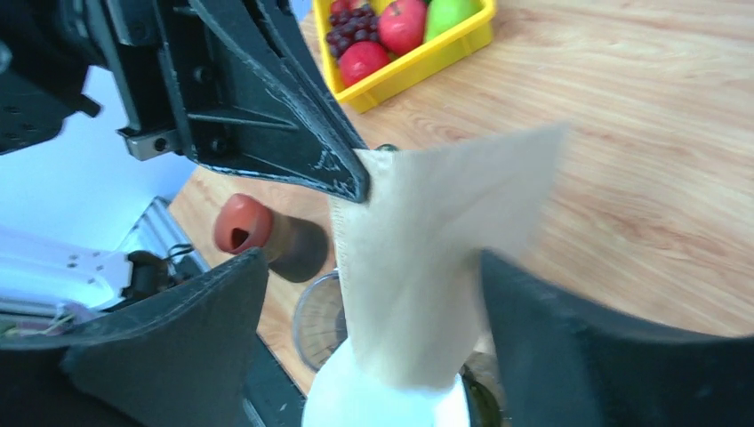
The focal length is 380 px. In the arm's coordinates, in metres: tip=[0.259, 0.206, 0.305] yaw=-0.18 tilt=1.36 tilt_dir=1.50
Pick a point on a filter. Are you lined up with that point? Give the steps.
Filter: pixel (445, 232)
Where the gripper would land if lowered vertically: (362, 259)
Gap right in the picture ≈ 0.036 m
Gap up in the picture ≈ 0.003 m
Picture right, in the arm's axes = (cos(yaw), sin(yaw)) = (cos(-0.18), sin(-0.18)) = (0.984, -0.179)
Picture up, in the arm's axes = (-sin(yaw), cos(yaw)) = (0.179, 0.984)
Move = gap right × picture right + gap up × picture up = 0.036 × (0.984, -0.179) + 0.003 × (0.179, 0.984) = (0.036, -0.003) m
Target = tip + move = (0.259, 0.206) + (0.036, -0.003) = (0.295, 0.203) m
Distance to move = √(0.036² + (-0.003)²) = 0.036 m
Lined up (within 0.02 m)? 0.036 ≥ 0.02, so no
